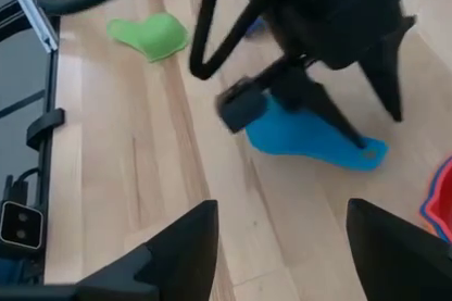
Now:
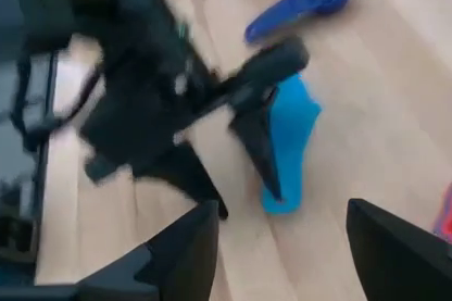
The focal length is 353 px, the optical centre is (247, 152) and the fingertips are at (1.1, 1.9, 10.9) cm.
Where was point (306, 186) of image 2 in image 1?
[302, 175]
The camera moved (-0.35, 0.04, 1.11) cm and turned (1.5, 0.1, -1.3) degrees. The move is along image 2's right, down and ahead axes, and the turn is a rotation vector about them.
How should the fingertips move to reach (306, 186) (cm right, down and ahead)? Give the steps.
In image 1: (302, 175)
Lens distortion: small
Without the rotation = (302, 175) rotated by (-1.5, -0.1, 1.3) degrees = (301, 186)
Disparity in x = 301 - 306 = -5 px, too small to triangulate
Depth ≈ 28.6 cm
Right of the camera = (x - centre x) * depth / focal length = (306 - 247) * 28.6 / 353 = 4.8 cm
Down from the camera = (y - centre y) * depth / focal length = (186 - 152) * 28.6 / 353 = 2.8 cm
Offset = (right, down, depth) - fingertips = (4.8, 2.8, 28.6) - (1.1, 1.9, 10.9) = (3.7, 0.9, 17.7) cm
Between the fingers? no
